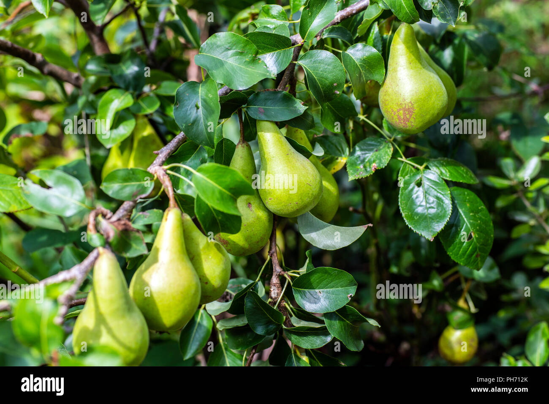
width of the green leaf at (468, 230) in scene: 53 millimeters
the green leaf at (468, 230)–the ripening pear at (167, 278) distance: 314 millimeters
the green leaf at (468, 230) measured length: 79 millimeters
the ripening pear at (167, 278) tip-to-tip length: 89 millimeters
